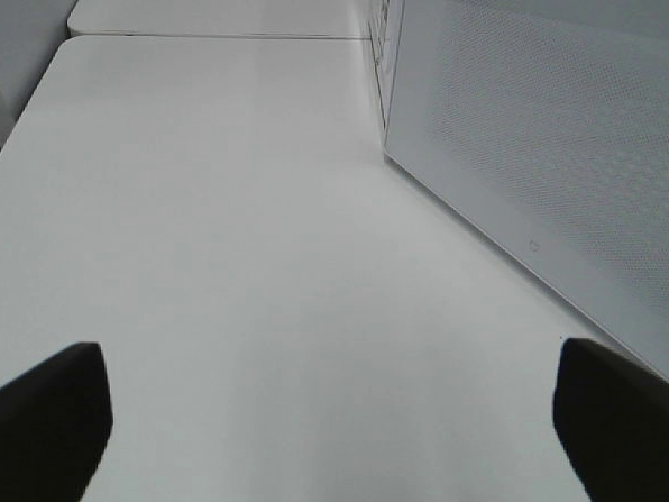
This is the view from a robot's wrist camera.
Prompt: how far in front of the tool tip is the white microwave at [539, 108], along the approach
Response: 26.2 centimetres

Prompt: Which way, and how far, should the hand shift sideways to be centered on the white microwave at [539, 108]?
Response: 13.7 centimetres right

